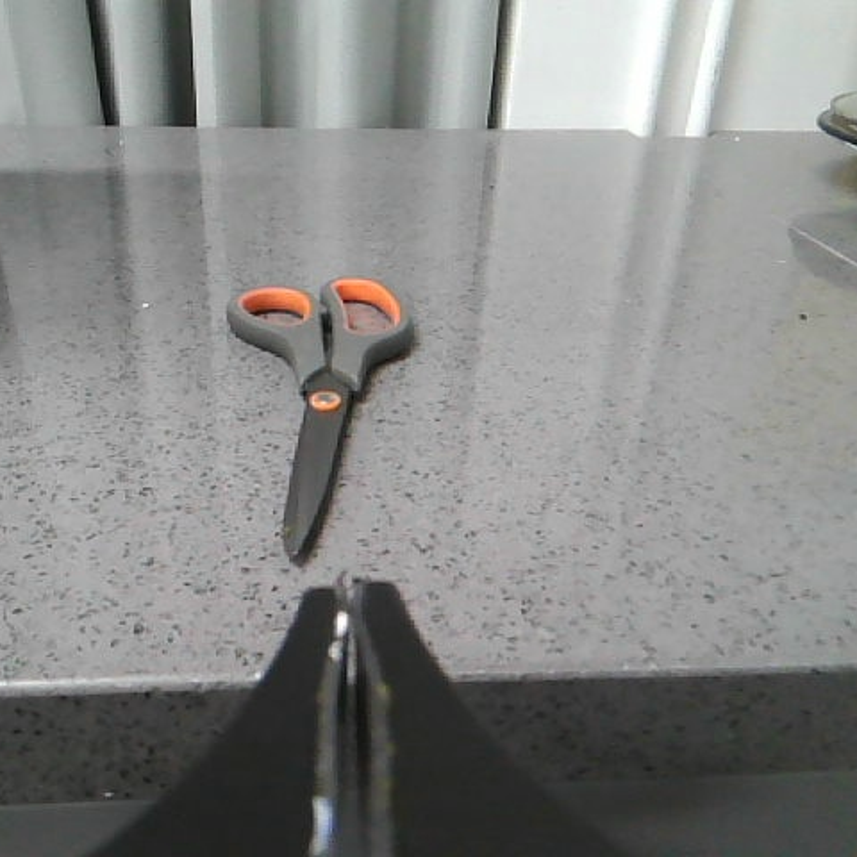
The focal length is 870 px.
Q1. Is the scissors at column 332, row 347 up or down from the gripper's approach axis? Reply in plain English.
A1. To aim directly at the scissors at column 332, row 347, the end effector must shift, in its own frame, down.

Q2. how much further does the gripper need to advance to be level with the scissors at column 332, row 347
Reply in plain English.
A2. In the gripper's forward direction, the gap from the tips to the scissors at column 332, row 347 measures 23.8 cm.

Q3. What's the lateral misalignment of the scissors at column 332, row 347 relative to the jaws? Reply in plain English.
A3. The off-center distance of the scissors at column 332, row 347 from the gripper centerline is 0.4 cm to the left.

